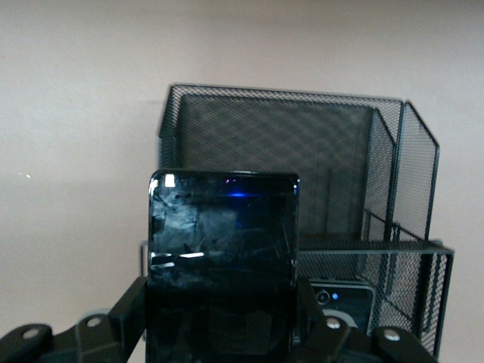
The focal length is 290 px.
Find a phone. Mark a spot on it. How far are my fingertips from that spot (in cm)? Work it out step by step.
Where the fingertips would meet: pixel (224, 289), depth: about 16.4 cm
Phone: pixel (222, 238), depth: about 14.0 cm
Forward = object depth - fingertip depth = 14.0 - 16.4 = -2.4 cm
Right of the fingertips: about 0.1 cm
Down from the fingertips: about -3.3 cm
Straight-line distance = sqrt(forward^2 + right^2 + down^2) = sqrt((-2.4)^2 + 0.1^2 + (-3.3)^2) = 4.1 cm
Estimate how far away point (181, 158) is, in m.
0.354
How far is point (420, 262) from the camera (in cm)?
27.1
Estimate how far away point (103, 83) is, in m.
0.336
